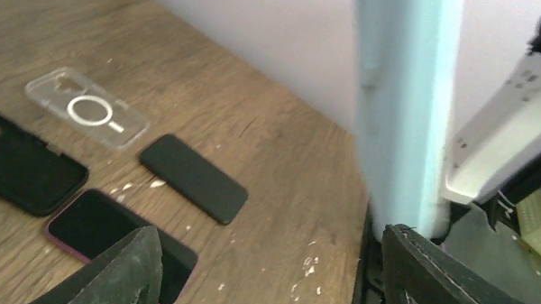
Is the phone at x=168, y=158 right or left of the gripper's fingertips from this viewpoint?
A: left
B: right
A
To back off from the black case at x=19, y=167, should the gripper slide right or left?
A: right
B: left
A
